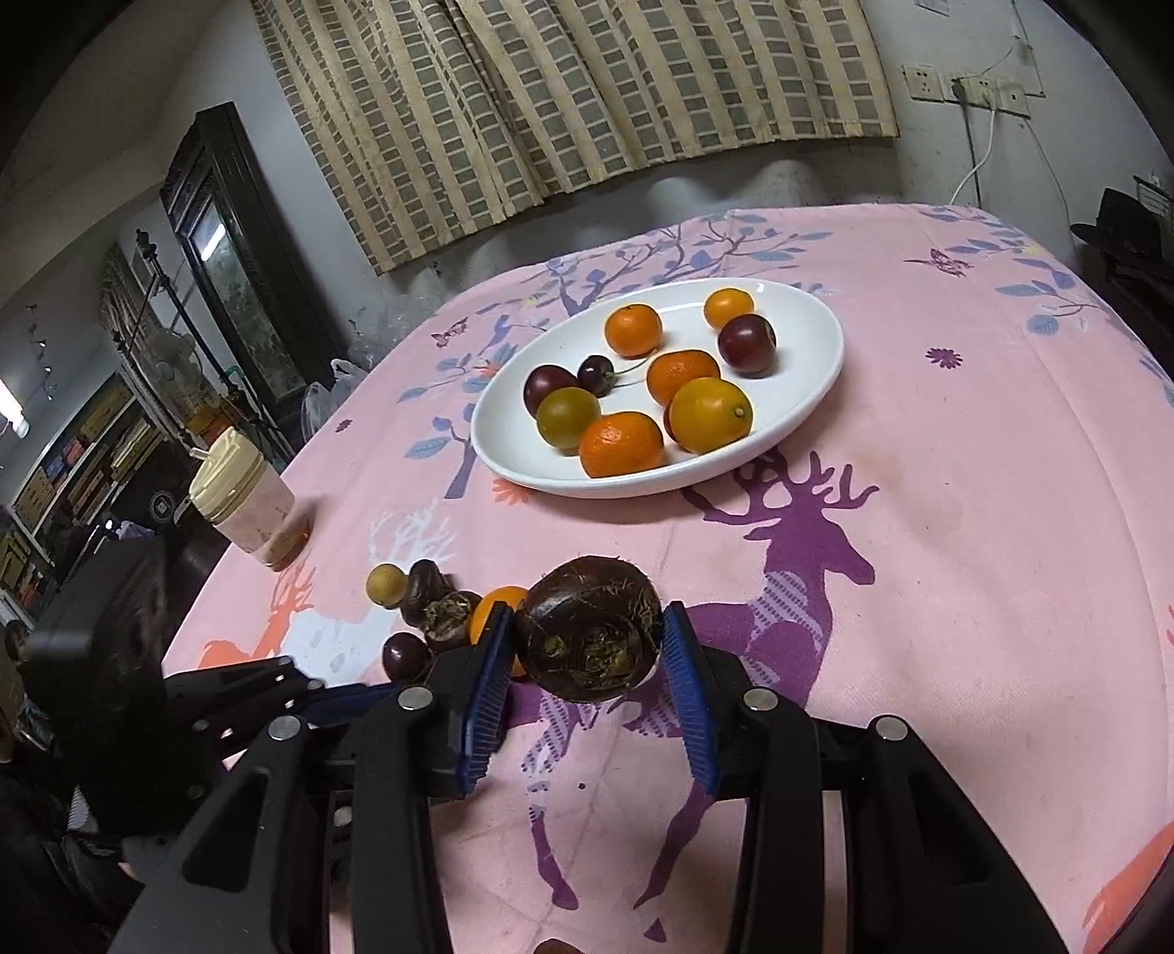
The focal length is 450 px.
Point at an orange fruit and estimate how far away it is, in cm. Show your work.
Location: (625, 442)
Endpoints: (579, 449), (662, 437)
Size in pixels = sqrt((662 - 579)^2 + (449 - 437)^2) = 84 px
Physical size: about 4.1 cm
Distance = focal length * physical size / size in pixels = 450 * 4.1 / 84 = 22.0 cm
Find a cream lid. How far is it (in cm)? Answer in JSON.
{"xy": [234, 461], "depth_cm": 29.2}
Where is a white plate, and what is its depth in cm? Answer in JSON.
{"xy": [507, 439], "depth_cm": 30.2}
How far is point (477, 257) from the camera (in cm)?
111.9
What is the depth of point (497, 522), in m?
0.267
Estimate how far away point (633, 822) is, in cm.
12.9
